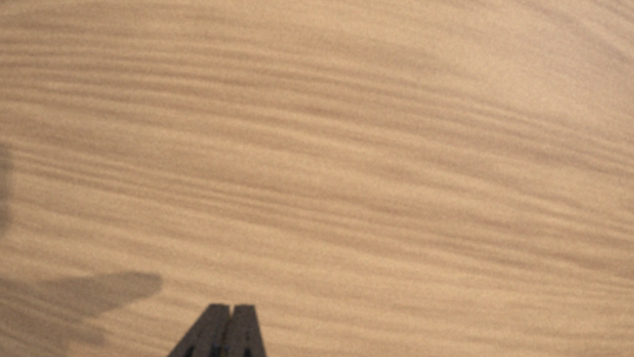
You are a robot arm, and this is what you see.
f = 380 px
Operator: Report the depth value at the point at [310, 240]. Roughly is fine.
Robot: 0.15 meters
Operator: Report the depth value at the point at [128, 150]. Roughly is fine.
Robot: 0.14 meters
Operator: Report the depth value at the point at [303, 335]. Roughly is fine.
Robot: 0.16 meters
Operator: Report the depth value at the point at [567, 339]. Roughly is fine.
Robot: 0.17 meters
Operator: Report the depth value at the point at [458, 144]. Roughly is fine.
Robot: 0.14 meters
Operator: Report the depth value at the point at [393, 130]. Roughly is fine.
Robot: 0.14 meters
